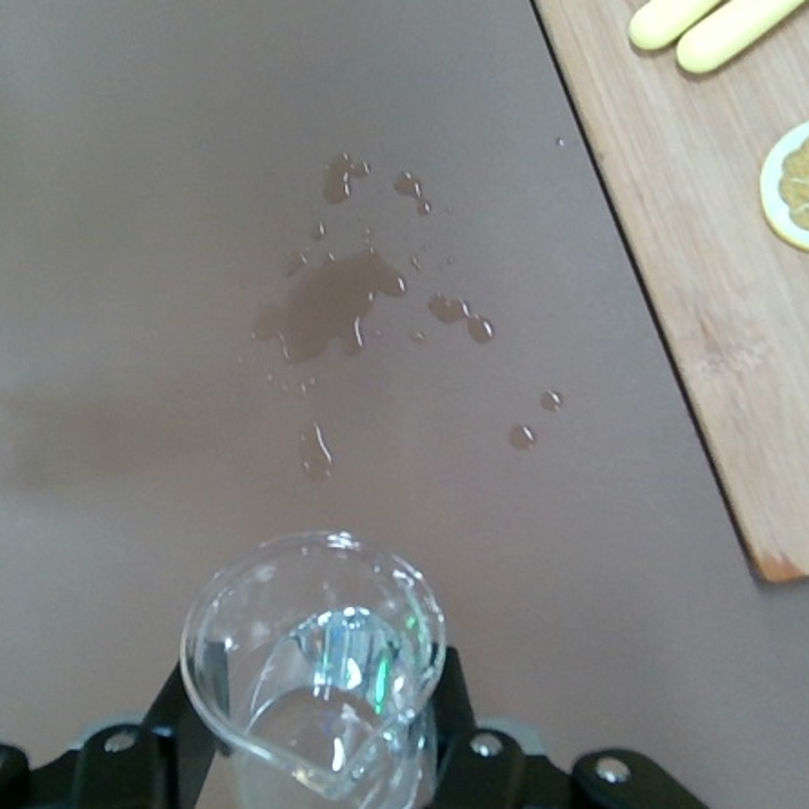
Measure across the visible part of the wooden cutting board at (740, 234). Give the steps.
Real size ≈ 20.6 cm
Edge pixels: (740, 57), (740, 529)
Size in the image = 529 - 57 = 472 px
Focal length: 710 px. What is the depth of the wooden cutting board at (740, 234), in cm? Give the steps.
Distance = focal length · real size / size in the image = 710 · 20.6 / 472 = 31.0 cm
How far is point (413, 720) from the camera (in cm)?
15.2
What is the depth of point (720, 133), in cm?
30.6
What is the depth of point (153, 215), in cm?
44.0
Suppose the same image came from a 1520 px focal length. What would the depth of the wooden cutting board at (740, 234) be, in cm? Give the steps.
Distance = focal length · real size / size in the image = 1520 · 20.6 / 472 = 66.3 cm
